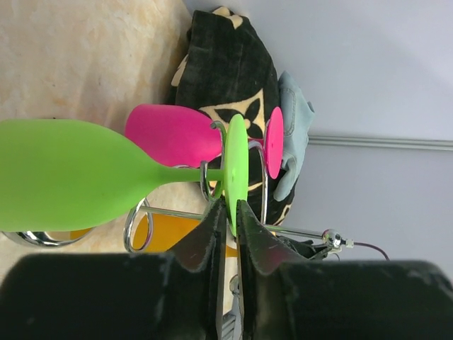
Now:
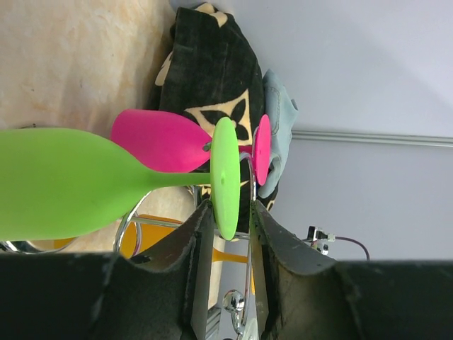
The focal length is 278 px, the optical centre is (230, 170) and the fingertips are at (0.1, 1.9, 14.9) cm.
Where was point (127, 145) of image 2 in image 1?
[138, 140]
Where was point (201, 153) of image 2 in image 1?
[212, 148]
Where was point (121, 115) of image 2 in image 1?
[135, 110]
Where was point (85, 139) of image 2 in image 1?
[96, 131]
